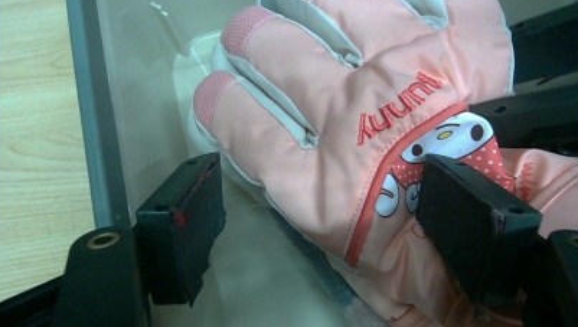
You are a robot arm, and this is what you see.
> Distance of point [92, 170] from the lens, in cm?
It's roughly 8.9 cm from the lens.
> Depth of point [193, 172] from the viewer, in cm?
Approximately 8.4 cm.
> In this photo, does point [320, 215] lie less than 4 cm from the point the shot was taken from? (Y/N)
N
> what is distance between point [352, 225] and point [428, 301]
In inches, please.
Around 1.1 in.
